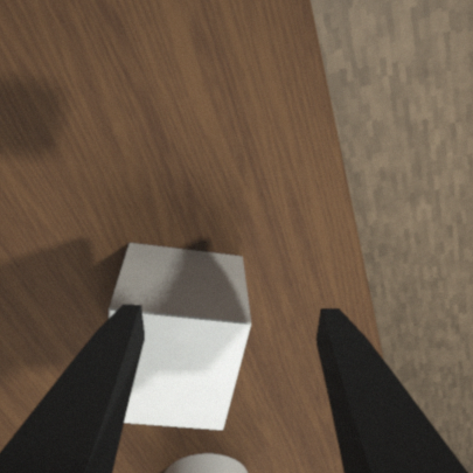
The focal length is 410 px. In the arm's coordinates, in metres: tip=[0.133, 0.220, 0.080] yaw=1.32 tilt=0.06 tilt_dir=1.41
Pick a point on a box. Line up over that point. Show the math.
Box: pixel (185, 333)
Where the gripper would land: (222, 200)
Gap right in the picture ≈ -0.020 m
Gap up in the picture ≈ -0.045 m
Picture right, in the arm's axes = (cos(yaw), sin(yaw)) = (cos(1.32), sin(1.32)) = (0.248, 0.969)
Picture up, in the arm's axes = (-sin(yaw), cos(yaw)) = (-0.969, 0.248)
Move = gap right × picture right + gap up × picture up = -0.020 × (0.248, 0.969) + (-0.045) × (-0.969, 0.248) = (0.039, -0.031) m
Target = tip + move = (0.133, 0.220) + (0.039, -0.031) = (0.172, 0.189) m
Distance to move = √(0.039² + (-0.031)²) = 0.050 m
Lined up before moving (within 0.02 m)? 0.050 ≥ 0.02, so no
